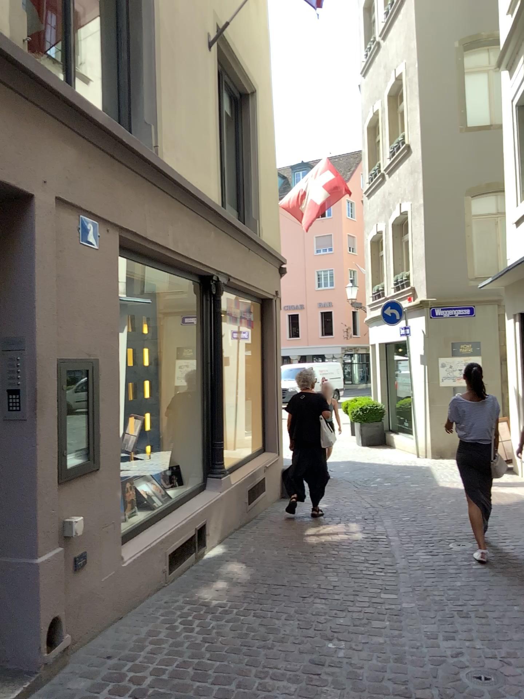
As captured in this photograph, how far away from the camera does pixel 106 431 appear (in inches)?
138

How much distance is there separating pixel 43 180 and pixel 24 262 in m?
0.42

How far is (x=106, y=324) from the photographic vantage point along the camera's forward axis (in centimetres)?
358

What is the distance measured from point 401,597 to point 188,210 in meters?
3.30

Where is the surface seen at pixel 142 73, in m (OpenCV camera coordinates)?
(-0.90, -2.02, 4.29)

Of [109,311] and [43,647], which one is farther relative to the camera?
[109,311]

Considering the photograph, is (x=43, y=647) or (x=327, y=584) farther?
(x=327, y=584)

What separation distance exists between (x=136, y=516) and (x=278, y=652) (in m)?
1.69

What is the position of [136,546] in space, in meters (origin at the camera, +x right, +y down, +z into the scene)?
(-0.84, 1.31, 3.84)

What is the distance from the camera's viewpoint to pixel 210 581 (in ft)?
13.9

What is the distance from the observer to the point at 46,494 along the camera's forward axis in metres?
2.87

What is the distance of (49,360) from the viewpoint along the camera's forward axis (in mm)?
2918

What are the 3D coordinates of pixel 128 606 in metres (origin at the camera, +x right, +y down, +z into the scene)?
(-0.86, 1.65, 3.71)

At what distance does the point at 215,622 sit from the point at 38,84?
10.2 ft

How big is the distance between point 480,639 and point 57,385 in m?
2.71

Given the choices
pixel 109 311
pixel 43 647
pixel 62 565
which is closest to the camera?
pixel 43 647

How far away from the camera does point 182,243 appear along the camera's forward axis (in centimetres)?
456

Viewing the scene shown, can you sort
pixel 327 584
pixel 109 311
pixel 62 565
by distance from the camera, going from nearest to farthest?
1. pixel 62 565
2. pixel 109 311
3. pixel 327 584

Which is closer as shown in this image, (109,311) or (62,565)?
(62,565)

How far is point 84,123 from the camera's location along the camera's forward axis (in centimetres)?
318

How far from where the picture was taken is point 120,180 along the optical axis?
145 inches

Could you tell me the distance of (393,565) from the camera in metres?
4.64

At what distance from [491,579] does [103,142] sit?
3.99 meters
